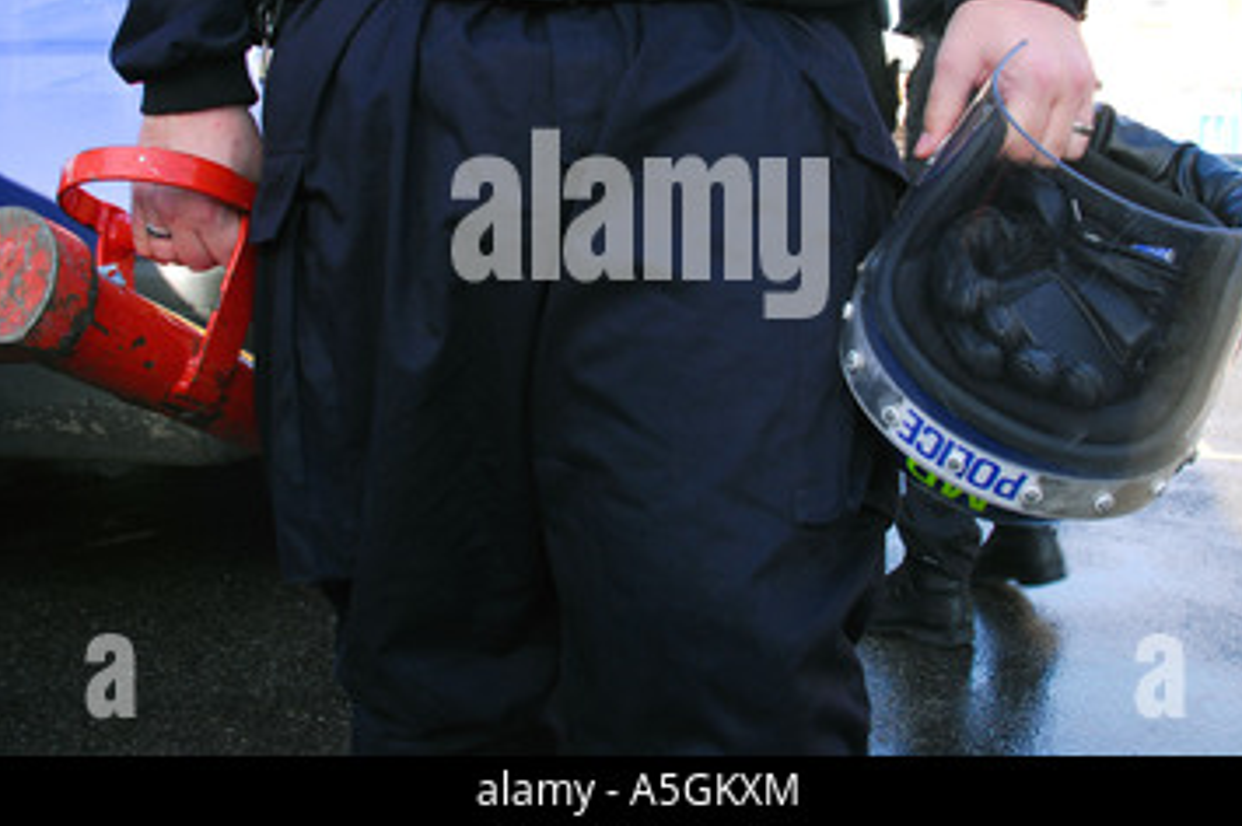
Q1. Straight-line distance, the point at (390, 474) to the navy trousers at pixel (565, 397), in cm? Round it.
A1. Approx. 12 centimetres

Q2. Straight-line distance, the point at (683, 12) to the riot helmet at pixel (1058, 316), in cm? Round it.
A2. Approx. 30 centimetres

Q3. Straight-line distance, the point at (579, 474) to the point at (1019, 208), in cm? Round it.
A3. Approx. 32 centimetres

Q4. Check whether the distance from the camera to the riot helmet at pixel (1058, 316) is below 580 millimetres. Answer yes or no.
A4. No

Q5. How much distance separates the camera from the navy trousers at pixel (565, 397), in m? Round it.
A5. Approx. 1.10 metres

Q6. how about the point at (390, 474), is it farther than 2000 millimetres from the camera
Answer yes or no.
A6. No

